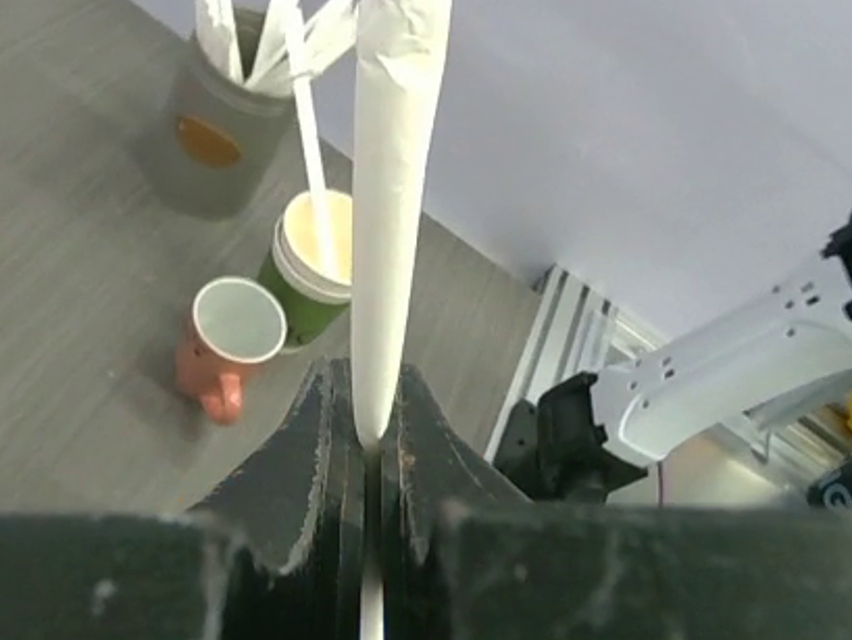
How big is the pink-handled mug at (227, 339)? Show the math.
Real size ≈ 9.6 cm
Edges: (192, 397), (261, 286)
Size in pixels = sqrt((261 - 192)^2 + (397 - 286)^2) = 131 px
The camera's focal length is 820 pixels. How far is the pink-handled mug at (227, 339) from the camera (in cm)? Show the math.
Depth = focal length * real size / size in pixels = 820 * 9.6 / 131 = 60.1 cm
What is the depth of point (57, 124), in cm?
71.5
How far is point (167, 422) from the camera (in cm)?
59.8
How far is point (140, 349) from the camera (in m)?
0.623
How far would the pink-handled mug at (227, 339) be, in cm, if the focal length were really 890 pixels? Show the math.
Depth = focal length * real size / size in pixels = 890 * 9.6 / 131 = 65.2 cm
